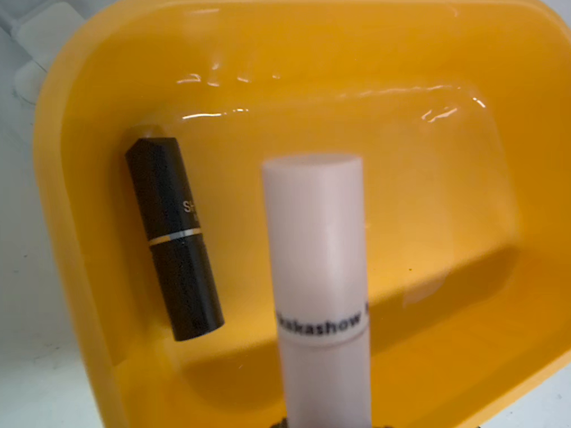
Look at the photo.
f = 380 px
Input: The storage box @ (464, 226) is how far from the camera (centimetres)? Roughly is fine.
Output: About 22 cm
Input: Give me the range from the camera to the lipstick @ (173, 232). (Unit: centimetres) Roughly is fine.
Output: About 16 cm
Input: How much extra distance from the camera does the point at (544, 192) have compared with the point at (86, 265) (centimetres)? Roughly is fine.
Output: About 9 cm
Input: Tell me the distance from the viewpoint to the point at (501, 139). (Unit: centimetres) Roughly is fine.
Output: About 22 cm
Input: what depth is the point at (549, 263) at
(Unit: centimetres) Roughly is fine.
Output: About 20 cm
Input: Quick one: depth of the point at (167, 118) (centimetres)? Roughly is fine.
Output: About 17 cm
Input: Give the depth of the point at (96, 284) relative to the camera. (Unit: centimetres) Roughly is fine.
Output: About 12 cm
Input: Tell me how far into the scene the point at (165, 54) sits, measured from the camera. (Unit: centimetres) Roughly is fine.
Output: About 14 cm
